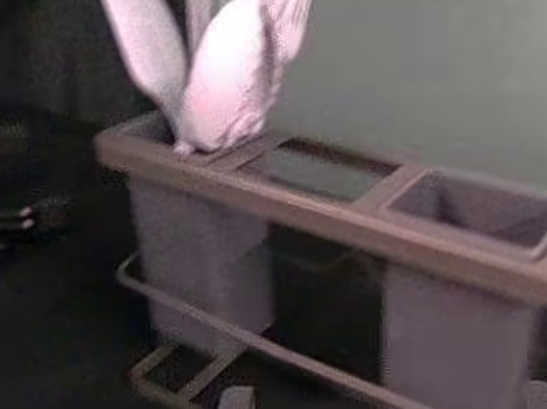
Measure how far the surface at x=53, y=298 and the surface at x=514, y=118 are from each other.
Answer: About 56.2 cm.
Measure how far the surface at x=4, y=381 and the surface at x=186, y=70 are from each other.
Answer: About 22.1 cm.
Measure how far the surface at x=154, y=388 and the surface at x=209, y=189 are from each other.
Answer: About 16.0 cm.
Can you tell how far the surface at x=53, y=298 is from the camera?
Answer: About 48.8 cm.
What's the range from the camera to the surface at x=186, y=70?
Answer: About 35.7 cm.
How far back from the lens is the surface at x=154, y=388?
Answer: About 39.6 cm.
